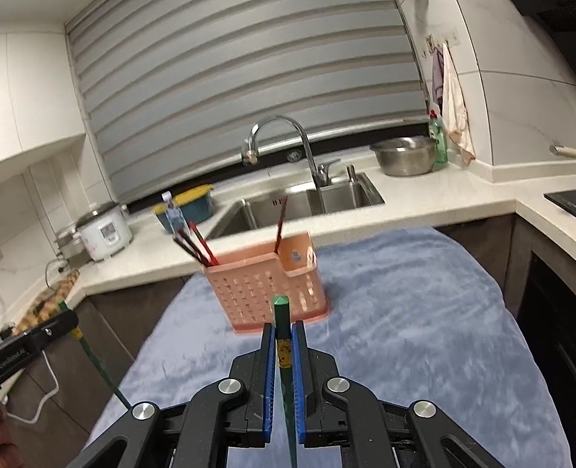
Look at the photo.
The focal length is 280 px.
The range from the camera to the spot at (417, 142) is 99.1 cm.
Between the spot at (220, 287) and the spot at (431, 253), the one lying at greater depth is the spot at (431, 253).
Of the spot at (244, 98) and the spot at (462, 233), the camera is farther from the spot at (244, 98).
Seen from the camera, the spot at (188, 217) lies at a depth of 103.4 cm.
Along the camera's viewing axis, the spot at (389, 138) is 117.6 cm out.
